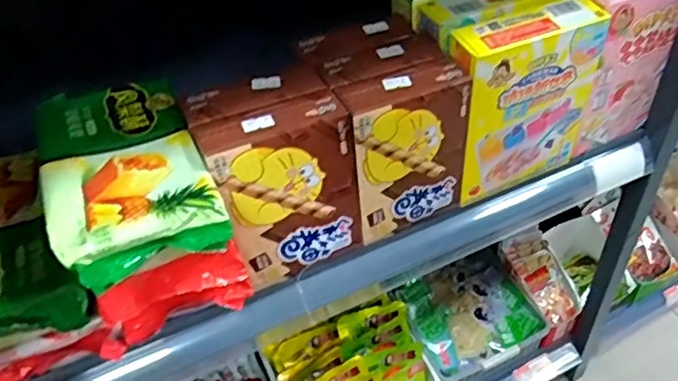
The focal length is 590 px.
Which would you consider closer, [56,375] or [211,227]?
[211,227]

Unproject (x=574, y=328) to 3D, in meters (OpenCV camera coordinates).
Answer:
(0.387, 0.227, 0.904)

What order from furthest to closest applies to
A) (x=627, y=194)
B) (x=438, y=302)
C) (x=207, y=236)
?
(x=438, y=302), (x=627, y=194), (x=207, y=236)

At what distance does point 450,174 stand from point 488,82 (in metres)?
0.097

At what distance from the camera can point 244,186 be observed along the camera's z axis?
1.458ft

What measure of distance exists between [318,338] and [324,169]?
48.8cm

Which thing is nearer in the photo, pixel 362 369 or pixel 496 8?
pixel 496 8

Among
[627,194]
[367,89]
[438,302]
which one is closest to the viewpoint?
[367,89]

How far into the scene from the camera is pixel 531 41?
45.4cm

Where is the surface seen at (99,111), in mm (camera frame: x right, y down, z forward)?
(-174, -59, 484)

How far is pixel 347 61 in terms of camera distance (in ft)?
1.585

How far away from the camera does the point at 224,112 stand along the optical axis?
0.450m

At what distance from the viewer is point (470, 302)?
3.068ft

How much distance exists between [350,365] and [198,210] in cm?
48.3

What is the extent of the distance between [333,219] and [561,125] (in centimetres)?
24.1

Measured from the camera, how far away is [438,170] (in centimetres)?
51.3

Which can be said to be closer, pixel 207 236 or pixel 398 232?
pixel 207 236

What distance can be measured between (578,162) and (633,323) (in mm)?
560

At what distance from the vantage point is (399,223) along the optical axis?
54.8 cm

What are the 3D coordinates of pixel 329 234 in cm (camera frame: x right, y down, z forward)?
(-0.5, 3.8, 51.4)

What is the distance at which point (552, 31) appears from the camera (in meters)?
0.462

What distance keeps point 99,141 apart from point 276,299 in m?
0.186

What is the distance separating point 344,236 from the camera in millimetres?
525
